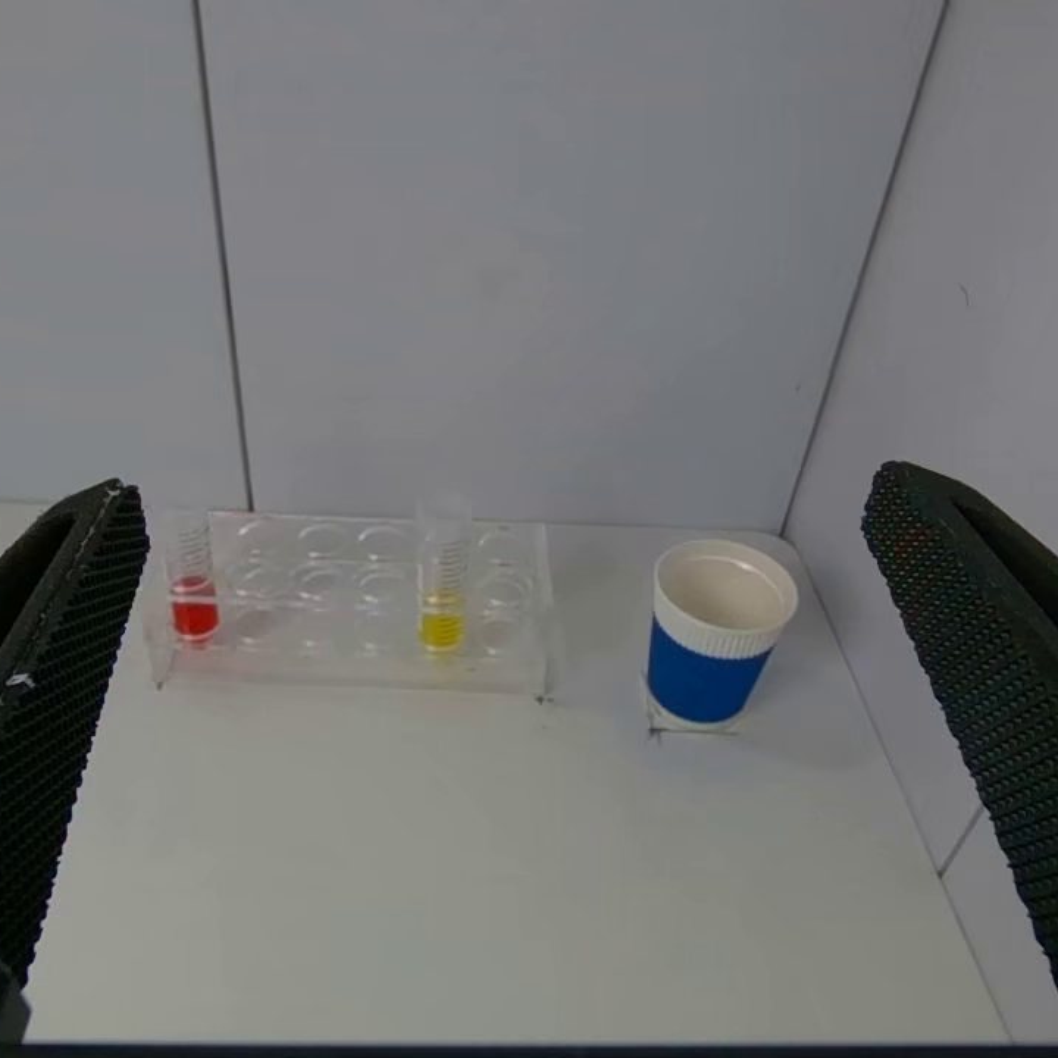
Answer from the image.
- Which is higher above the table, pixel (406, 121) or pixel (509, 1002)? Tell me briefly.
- It's pixel (406, 121).
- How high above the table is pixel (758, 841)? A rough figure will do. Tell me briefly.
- Its height is 0 cm.
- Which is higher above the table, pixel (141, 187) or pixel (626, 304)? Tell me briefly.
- It's pixel (141, 187).
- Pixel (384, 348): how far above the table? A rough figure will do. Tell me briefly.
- Its height is 13 cm.
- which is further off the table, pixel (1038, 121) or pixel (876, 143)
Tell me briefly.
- It's pixel (1038, 121).
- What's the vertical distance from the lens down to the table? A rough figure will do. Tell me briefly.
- The camera is at 43 cm.
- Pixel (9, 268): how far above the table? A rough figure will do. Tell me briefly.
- It's 18 cm up.
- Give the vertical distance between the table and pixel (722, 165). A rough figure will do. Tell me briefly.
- Its height is 26 cm.
